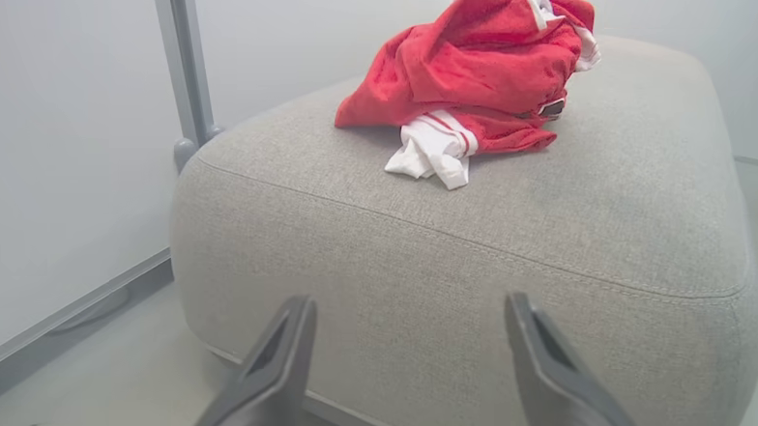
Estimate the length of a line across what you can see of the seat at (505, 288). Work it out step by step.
True span: about 52.0 cm
Opposite edges: (199, 339), (752, 247)
Span in pixels = sqrt((752 - 199)^2 + (339 - 247)^2) = 561 px
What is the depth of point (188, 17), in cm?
64.1
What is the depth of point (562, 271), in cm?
31.4
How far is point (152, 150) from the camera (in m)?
0.658
